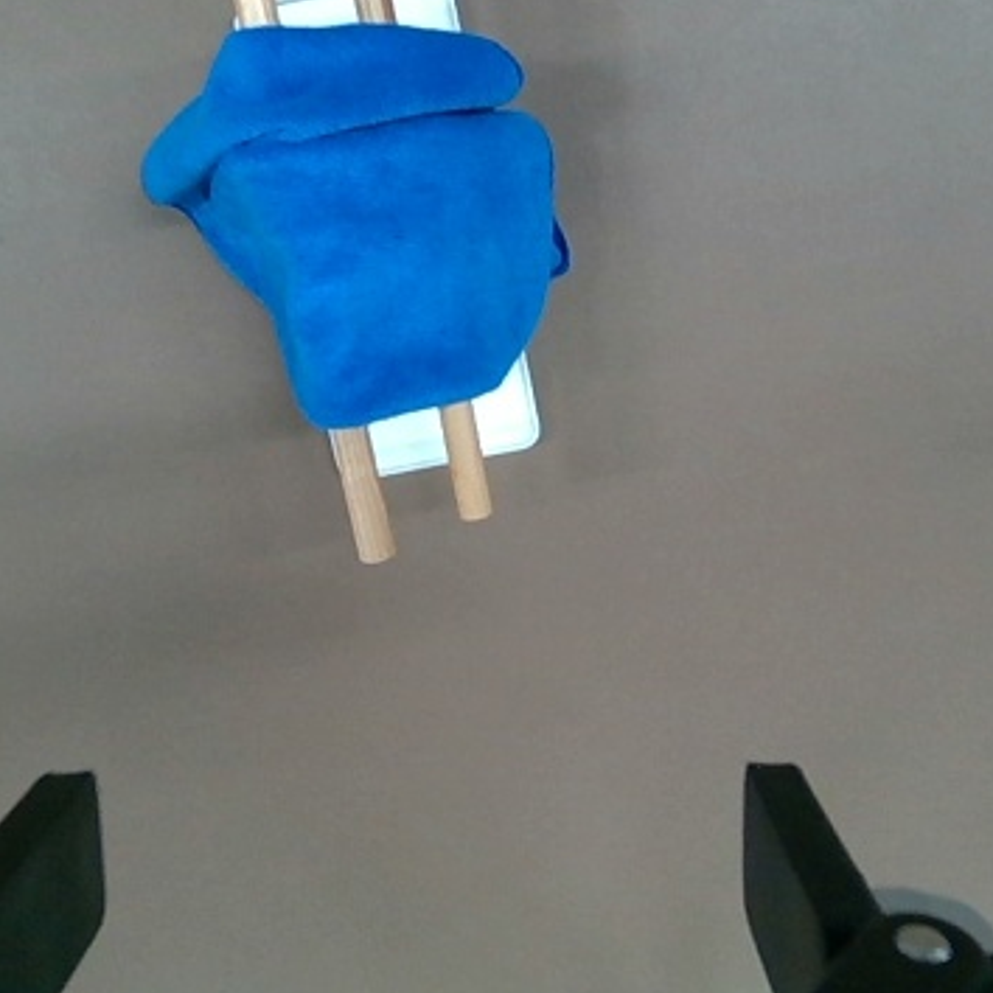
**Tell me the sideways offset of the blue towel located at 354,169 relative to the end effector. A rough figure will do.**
About 4 cm to the left, I think.

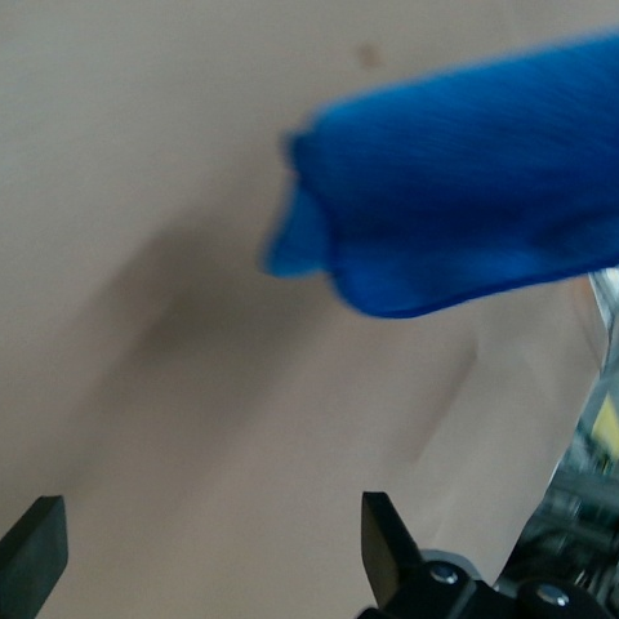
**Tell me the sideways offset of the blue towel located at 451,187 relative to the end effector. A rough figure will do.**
About 10 cm to the right, I think.

